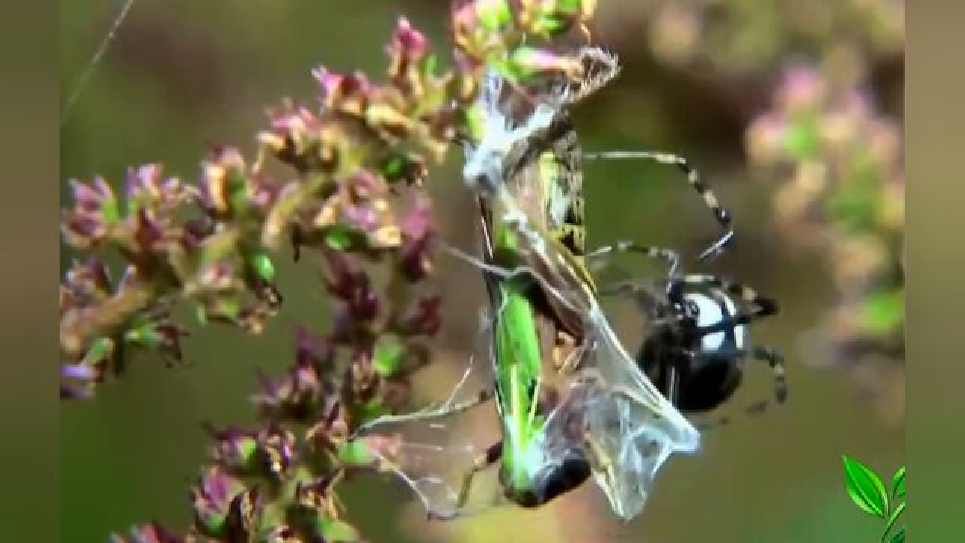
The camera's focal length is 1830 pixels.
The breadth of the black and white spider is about 1.0 cm.
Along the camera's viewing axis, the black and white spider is 13.5 cm out.
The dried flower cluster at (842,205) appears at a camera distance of 13.5 cm.
